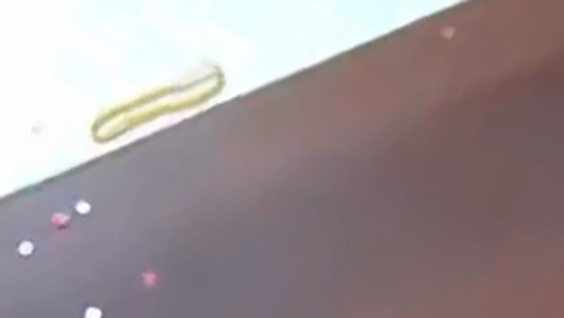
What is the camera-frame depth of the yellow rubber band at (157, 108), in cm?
42.2
